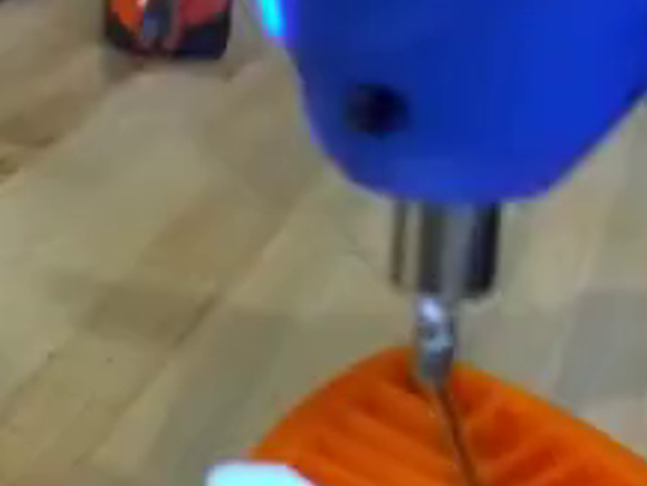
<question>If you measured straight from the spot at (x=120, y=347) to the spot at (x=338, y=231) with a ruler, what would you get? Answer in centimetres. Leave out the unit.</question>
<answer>15.3</answer>
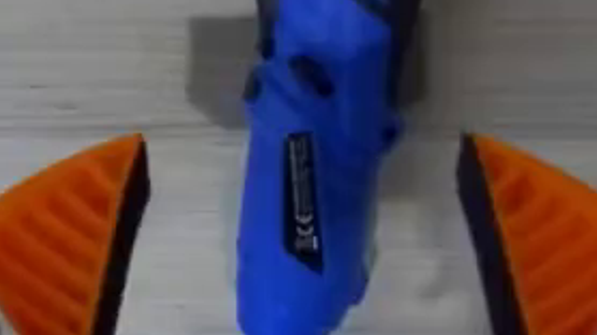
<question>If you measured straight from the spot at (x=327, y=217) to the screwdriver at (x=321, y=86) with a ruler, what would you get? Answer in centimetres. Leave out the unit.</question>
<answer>4.5</answer>
